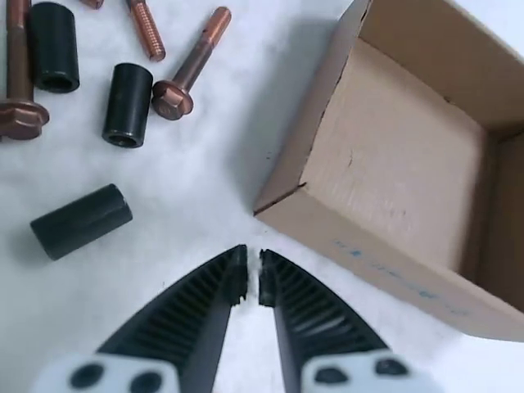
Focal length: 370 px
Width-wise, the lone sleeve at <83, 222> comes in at 0.017 m.
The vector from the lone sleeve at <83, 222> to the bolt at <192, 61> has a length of 0.091 m.
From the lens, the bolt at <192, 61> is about 0.181 m away.
